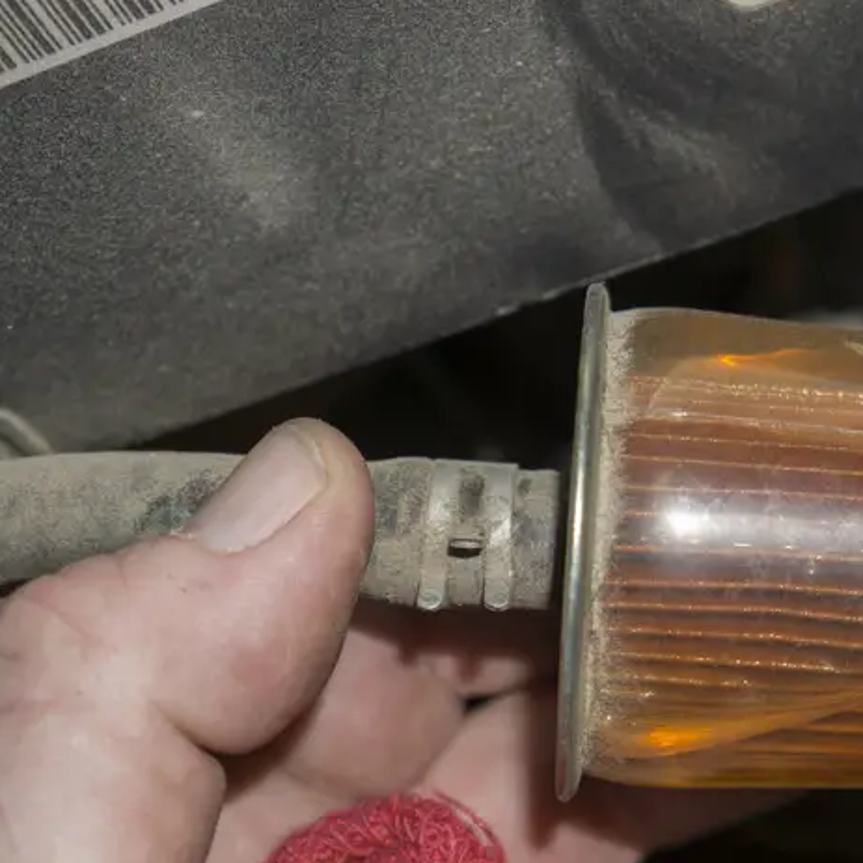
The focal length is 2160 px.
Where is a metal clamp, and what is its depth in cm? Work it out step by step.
Pixel: (487, 537)
Edges: (466, 606), (507, 466)
Apparent size = sqrt((507 - 466)^2 + (606 - 466)^2) = 146 px
Actual size ≈ 1.7 cm
Depth = focal length * actual size / apparent size = 2160 * 1.7 / 146 = 25.2 cm
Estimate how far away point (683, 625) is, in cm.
25.2
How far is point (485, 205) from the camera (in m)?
0.264
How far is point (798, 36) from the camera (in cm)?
25.3
